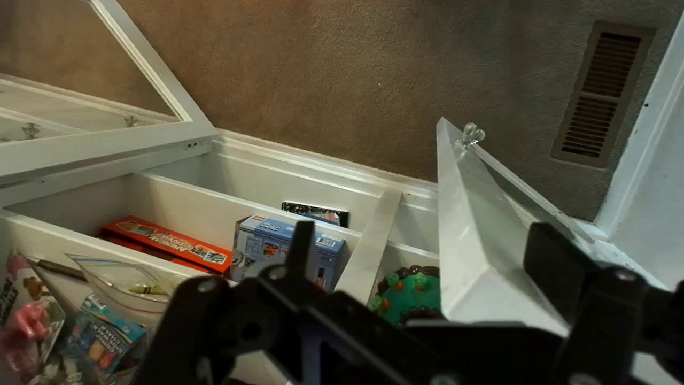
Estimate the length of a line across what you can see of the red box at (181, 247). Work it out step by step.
Actual size ~ 26.8 cm
Edges: (111, 223), (230, 264)
Size in pixels = sqrt((230 - 111)**2 + (264 - 223)**2) = 126 px
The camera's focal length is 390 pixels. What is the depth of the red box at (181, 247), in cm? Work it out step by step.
Depth = focal length * actual size / size in pixels = 390 * 26.8 / 126 = 83.0 cm
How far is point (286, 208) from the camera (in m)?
1.083
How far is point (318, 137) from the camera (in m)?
1.140
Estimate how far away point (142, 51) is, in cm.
102.9
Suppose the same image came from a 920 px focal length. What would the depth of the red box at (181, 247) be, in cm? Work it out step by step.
Depth = focal length * actual size / size in pixels = 920 * 26.8 / 126 = 195.7 cm
